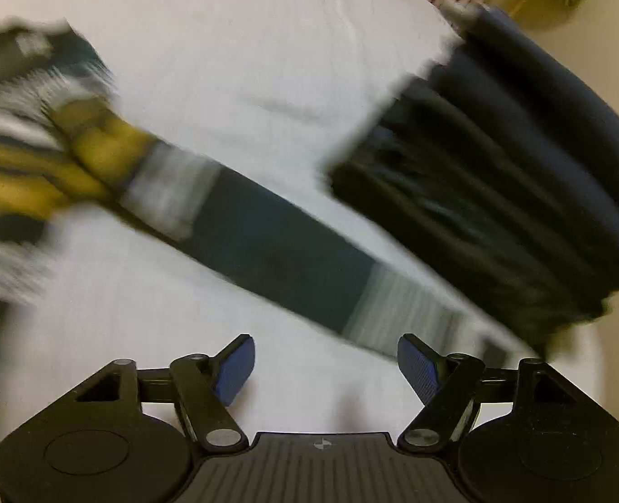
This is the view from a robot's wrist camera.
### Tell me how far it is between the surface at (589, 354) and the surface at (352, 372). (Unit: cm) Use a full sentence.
Measured point to point, the surface at (589, 354) and the surface at (352, 372) are 40.2 centimeters apart.

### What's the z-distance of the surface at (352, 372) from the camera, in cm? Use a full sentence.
From the lens, the surface at (352, 372) is about 22.3 centimeters away.

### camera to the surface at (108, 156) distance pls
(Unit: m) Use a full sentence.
The surface at (108, 156) appears at a camera distance of 0.203 meters.

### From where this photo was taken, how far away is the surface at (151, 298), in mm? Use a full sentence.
Relative to the camera, the surface at (151, 298) sits at a depth of 196 millimeters.

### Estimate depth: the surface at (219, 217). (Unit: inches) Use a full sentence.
Seen from the camera, the surface at (219, 217) lies at a depth of 9.1 inches.

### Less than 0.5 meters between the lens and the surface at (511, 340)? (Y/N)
Y

